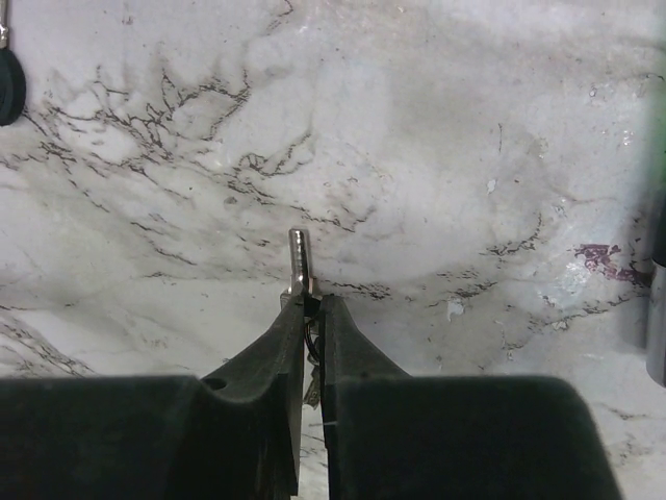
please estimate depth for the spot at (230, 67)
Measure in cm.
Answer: 12.8 cm
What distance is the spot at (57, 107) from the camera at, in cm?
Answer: 14.6 cm
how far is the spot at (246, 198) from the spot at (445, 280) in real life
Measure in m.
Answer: 0.075 m
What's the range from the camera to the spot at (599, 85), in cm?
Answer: 10.9 cm
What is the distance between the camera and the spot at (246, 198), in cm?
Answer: 14.4 cm
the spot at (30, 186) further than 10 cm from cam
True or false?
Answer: true
